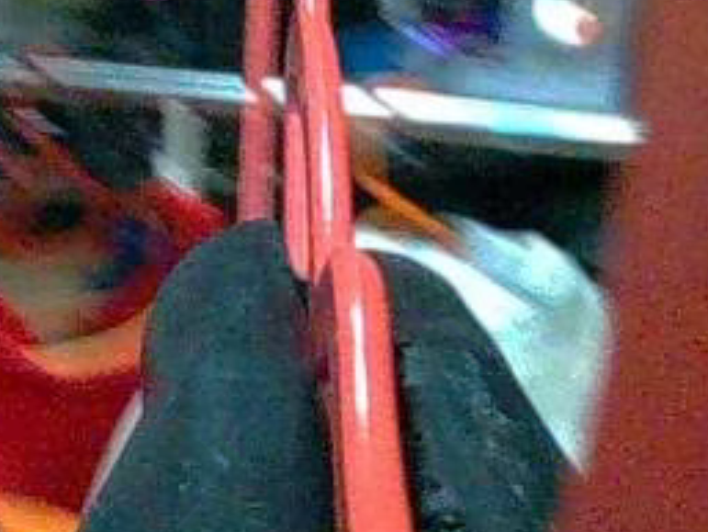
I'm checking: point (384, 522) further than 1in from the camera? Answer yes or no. Yes.
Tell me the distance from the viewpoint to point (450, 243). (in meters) 0.648m.
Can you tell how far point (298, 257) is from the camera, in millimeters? 93mm.
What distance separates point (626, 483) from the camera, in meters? 0.057m.
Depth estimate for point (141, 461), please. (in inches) 2.6in.
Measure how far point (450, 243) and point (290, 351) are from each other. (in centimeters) 57.5cm.
